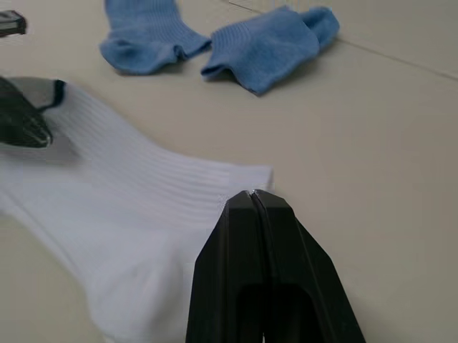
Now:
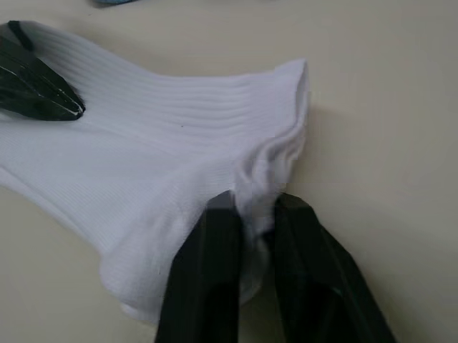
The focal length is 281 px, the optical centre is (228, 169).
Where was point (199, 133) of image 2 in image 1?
[179, 199]
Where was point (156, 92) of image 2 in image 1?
[152, 157]
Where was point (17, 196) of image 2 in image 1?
[19, 223]
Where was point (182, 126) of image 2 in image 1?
[167, 190]
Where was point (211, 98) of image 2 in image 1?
[193, 172]
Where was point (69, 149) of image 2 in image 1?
[73, 192]
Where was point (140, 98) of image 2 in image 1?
[138, 160]
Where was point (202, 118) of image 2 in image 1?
[183, 186]
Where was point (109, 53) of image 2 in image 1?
[120, 118]
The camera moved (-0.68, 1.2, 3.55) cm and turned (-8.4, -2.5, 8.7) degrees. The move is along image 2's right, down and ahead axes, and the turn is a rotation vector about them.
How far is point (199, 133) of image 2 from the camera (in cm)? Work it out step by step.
Same point in image 1: (179, 199)
Lens distortion: small
Without the rotation = (179, 199) rotated by (8.4, 2.5, -8.7) degrees = (194, 164)
Shift in y = 164 - 133 = 31 px
Pixels from centre = 164 - 169 = -5 px
Depth = (focal length · move down - pixels from centre · move ahead) / shift = (281 · 1.2 - (-5) · 3.55) / 31 = (337.2 - (-17.75)) / 31 = 354.95 / 31 = 11.4 cm
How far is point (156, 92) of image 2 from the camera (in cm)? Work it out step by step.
Same point in image 1: (152, 157)
Lens distortion: small
Without the rotation = (152, 157) rotated by (8.4, 2.5, -8.7) degrees = (160, 127)
Shift in y = 127 - 92 = 35 px
Pixels from centre = 127 - 169 = -42 px
Depth = (focal length · move down - pixels from centre · move ahead) / shift = (281 · 1.2 - (-42) · 3.55) / 35 = (337.2 - (-149.1)) / 35 = 486.3 / 35 = 13.9 cm
